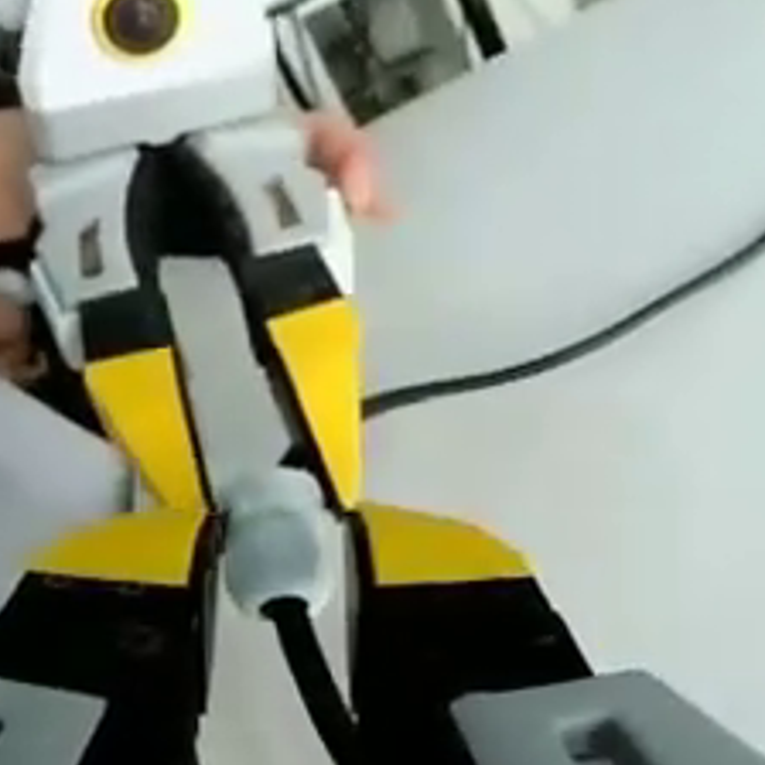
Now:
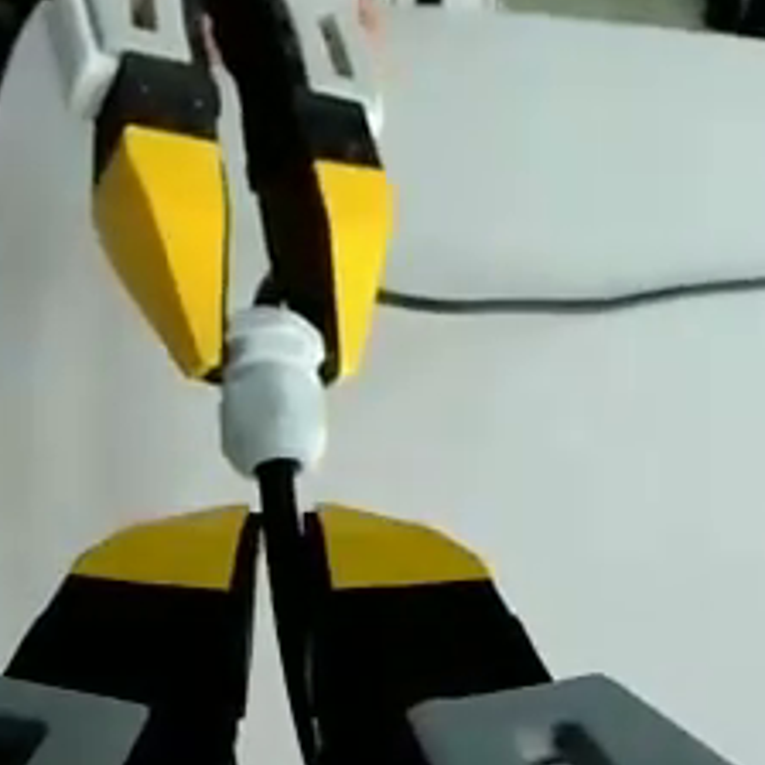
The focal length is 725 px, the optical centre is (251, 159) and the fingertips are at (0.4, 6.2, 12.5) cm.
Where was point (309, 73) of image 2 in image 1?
[255, 242]
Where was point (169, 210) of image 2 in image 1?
[138, 418]
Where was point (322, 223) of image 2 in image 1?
[288, 375]
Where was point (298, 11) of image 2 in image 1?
[242, 188]
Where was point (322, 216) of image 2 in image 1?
[286, 369]
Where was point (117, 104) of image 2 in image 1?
[91, 347]
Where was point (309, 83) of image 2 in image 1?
[255, 251]
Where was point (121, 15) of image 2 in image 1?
[73, 274]
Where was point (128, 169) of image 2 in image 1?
[97, 402]
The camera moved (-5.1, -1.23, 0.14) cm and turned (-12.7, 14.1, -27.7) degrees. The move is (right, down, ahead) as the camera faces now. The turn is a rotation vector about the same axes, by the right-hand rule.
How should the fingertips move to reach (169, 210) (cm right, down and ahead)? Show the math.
Same point in image 1: (138, 418)
Lens distortion: small
Corrected for the turn = (138, 418) rotated by (12.7, -14.1, 27.7) degrees = (-118, 139)
Disparity in x = -118 − 169 = -287 px
Pixels from centre = -118 − 251 = -369 px
Depth = (focal length × move right − pixels from centre × move ahead) ÷ disparity = (725 × (-5.1) − (-369) × 0.14) ÷ (-287) = (-3697.5 − (-51.66)) ÷ (-287) = -3645.84 ÷ (-287) = 12.7 cm
Right of the camera = (x − centre x) × depth ÷ focal length = (169 − 251) × 12.7 ÷ 725 = -1.4 cm
Down from the camera = (y − centre y) × depth ÷ focal length = (210 − 159) × 12.7 ÷ 725 = 0.9 cm
Offset = (right, down, depth) − fingertips = (-1.4, 0.9, 12.7) − (0.4, 6.2, 12.5) = (-1.8, -5.3, 0.2) cm
If I closed now, would that point be between the fingertips? no
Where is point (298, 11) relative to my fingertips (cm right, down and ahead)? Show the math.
Same point in image 1: (242, 188)
Lens distortion: small
Corrected for the turn = (242, 188) rotated by (12.7, -14.1, 27.7) degrees = (91, -23)
Disparity in x = 91 − 298 = -207 px
Pixels from centre = 91 − 251 = -160 px
Depth = (focal length × move right − pixels from centre × move ahead) ÷ disparity = (725 × (-5.1) − (-160) × 0.14) ÷ (-207) = (-3697.5 − (-22.4)) ÷ (-207) = -3675.1 ÷ (-207) = 17.8 cm
Right of the camera = (x − centre x) × depth ÷ focal length = (298 − 251) × 17.8 ÷ 725 = 1.2 cm
Down from the camera = (y − centre y) × depth ÷ focal length = (11 − 159) × 17.8 ÷ 725 = -3.6 cm
Offset = (right, down, depth) − fingertips = (1.2, -3.6, 17.8) − (0.4, 6.2, 12.5) = (0.8, -9.8, 5.3) cm
If I closed now, would that point be between the fingertips? no
